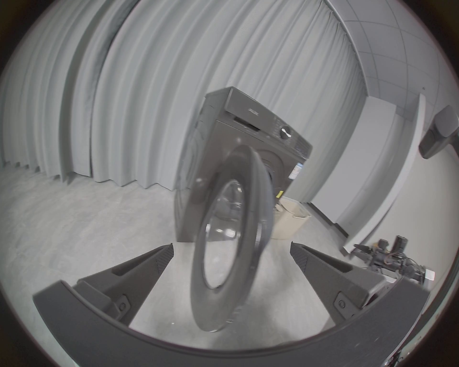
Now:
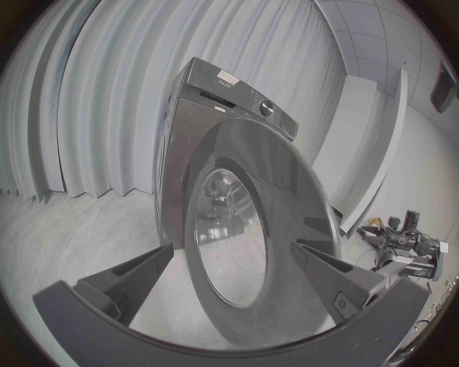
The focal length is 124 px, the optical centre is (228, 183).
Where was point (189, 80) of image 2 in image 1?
[226, 107]
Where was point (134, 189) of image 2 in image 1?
[156, 183]
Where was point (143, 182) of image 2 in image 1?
[165, 179]
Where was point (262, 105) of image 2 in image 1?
[281, 130]
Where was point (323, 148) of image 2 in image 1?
[337, 167]
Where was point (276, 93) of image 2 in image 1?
[297, 112]
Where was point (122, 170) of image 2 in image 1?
[149, 165]
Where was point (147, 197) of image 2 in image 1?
[167, 192]
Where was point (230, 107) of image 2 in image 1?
[255, 130]
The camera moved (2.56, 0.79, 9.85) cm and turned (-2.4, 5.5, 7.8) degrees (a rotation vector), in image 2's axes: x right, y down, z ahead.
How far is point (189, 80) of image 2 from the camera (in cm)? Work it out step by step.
Same point in image 1: (226, 107)
Lens distortion: too large to triangulate
Estimated depth ~ 25.4 cm
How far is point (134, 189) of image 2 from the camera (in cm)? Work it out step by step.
Same point in image 1: (156, 183)
Lens distortion: too large to triangulate
Estimated depth ~ 90.0 cm
